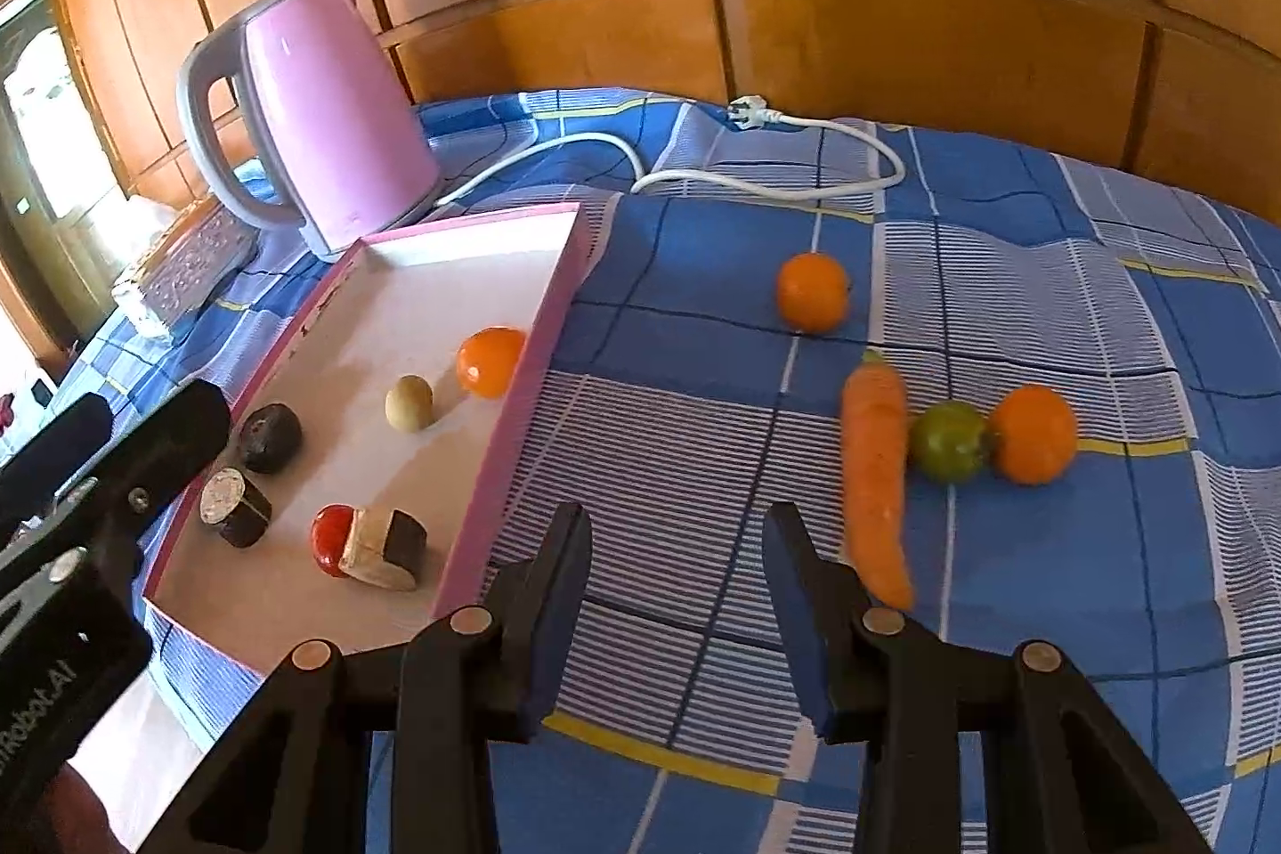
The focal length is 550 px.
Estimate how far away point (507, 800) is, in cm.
13.2
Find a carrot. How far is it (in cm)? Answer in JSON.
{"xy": [877, 470], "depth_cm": 18.5}
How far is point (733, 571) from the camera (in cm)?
18.6
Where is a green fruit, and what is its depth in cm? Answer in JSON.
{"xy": [951, 441], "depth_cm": 18.3}
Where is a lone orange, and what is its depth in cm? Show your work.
Position in the image: (813, 292)
Opposite edges: (812, 251), (812, 334)
Size in the image = 334 - 251 = 83 px
Physical size ~ 4.0 cm
Distance = focal length * physical size / size in the image = 550 * 4.0 / 83 = 26.5 cm
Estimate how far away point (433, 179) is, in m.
0.427
